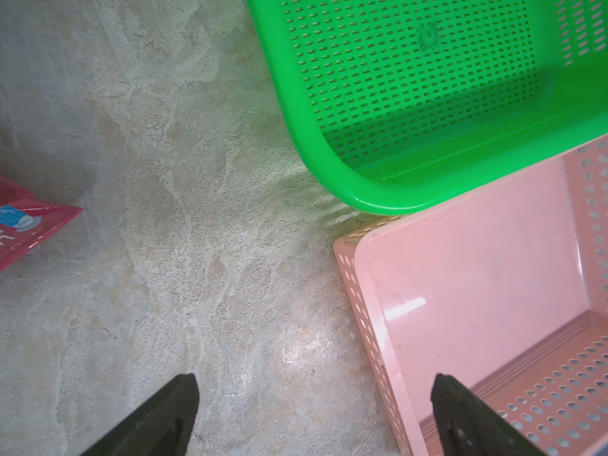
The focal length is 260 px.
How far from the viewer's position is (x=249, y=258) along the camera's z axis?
0.222 m

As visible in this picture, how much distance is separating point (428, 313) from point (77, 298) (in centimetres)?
30.6

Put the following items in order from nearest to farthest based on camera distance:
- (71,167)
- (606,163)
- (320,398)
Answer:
(71,167), (320,398), (606,163)

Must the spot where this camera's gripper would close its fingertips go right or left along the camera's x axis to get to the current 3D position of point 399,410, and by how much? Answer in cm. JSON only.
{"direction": "right", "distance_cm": 6.2}

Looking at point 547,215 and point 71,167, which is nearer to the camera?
point 71,167

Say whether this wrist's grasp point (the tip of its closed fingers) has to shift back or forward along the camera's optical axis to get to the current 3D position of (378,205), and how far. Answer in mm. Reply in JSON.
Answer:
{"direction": "forward", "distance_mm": 49}

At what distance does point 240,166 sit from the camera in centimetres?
22.0

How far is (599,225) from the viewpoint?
0.275 m

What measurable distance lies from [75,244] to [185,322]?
95 millimetres

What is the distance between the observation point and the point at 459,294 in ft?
0.869

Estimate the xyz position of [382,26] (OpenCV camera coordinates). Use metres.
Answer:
(0.075, -0.176, 0.241)

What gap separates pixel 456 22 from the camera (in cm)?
25.6

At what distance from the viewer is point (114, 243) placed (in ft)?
0.661

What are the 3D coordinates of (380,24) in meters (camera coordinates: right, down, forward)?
(0.072, -0.177, 0.240)

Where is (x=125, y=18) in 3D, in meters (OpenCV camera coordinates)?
(-0.131, -0.146, 0.201)

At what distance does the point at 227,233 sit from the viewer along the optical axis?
8.58 inches

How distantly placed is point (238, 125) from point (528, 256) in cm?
34.3

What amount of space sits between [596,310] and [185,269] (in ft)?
1.589

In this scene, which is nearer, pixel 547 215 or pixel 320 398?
pixel 320 398

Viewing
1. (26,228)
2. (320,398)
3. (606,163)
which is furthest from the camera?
(606,163)

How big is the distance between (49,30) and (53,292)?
0.567ft

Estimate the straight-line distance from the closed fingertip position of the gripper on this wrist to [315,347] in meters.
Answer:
0.150

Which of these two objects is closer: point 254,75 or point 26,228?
point 26,228

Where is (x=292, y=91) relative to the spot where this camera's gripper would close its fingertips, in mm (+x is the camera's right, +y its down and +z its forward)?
(-11, -119, 41)

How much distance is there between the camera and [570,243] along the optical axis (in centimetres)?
29.8

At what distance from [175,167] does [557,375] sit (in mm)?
439

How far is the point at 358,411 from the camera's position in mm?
244
